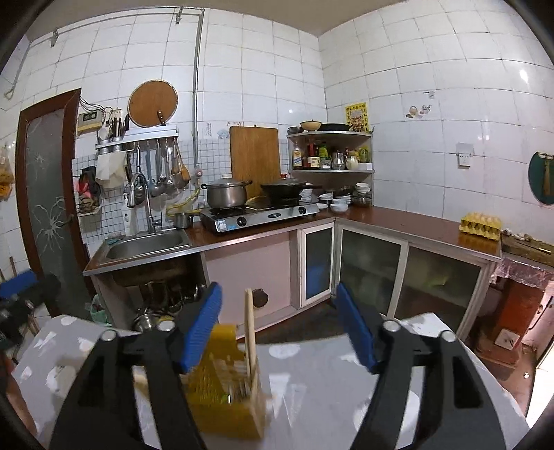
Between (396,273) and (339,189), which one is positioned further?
(339,189)

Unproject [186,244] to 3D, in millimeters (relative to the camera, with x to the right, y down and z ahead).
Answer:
(-453, 84, 993)

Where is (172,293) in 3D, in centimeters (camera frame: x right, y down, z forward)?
(-71.1, 45.1, 127.7)

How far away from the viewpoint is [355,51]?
4.681 ft

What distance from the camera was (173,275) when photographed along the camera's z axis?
0.992 metres

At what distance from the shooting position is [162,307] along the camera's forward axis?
1.189 metres

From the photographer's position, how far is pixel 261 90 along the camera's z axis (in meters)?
1.541

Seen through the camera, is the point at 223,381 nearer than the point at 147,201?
Yes

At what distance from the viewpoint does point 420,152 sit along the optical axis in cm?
127.8

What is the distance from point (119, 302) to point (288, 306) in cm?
114.2

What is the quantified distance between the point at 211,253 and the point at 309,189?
3.237 feet

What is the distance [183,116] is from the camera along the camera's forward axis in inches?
49.86

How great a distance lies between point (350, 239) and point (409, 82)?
1359mm

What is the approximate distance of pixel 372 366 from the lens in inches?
2.39

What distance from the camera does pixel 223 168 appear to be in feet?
4.985

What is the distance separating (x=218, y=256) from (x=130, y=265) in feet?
1.471

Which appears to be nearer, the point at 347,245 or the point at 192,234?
the point at 192,234

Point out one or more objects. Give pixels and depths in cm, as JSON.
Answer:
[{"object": "two-burner stove", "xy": [260, 215], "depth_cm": 119.4}, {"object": "corner shelf", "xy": [332, 171], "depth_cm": 161.9}, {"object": "wooden chopstick", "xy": [250, 332], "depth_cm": 20.4}, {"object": "dark wok", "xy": [284, 190], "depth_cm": 136.6}, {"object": "steel pot", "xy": [227, 194], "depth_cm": 118.1}, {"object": "sink", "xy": [145, 244], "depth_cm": 102.7}]
